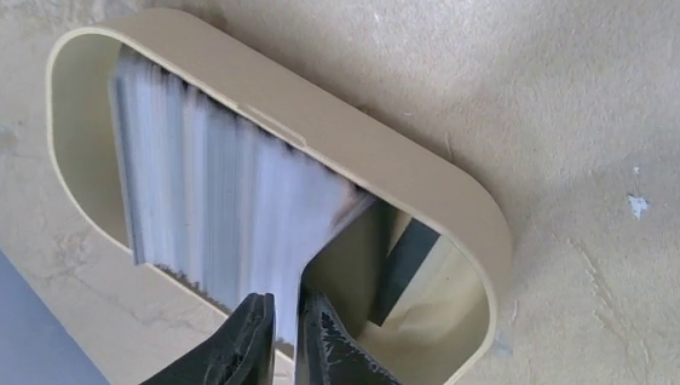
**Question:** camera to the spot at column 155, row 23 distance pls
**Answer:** 17.7 cm

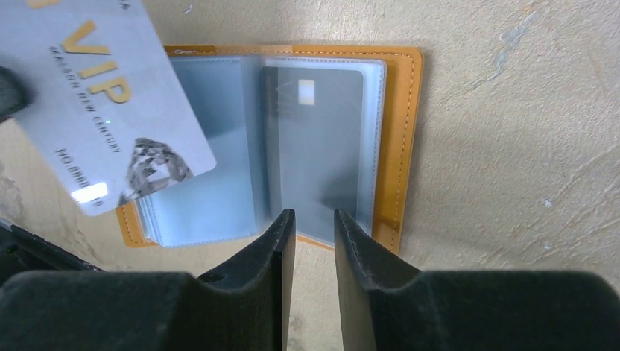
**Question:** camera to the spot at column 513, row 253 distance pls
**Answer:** 13.6 cm

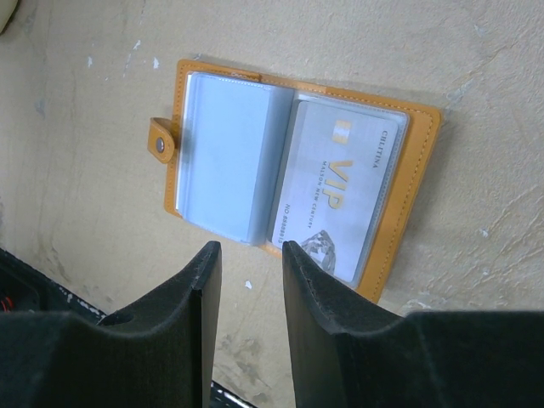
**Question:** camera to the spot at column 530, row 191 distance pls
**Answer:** 16.4 cm

